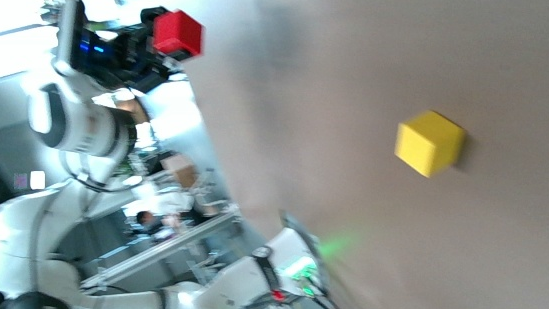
the red block at x=177, y=30 real width = 6.6 cm
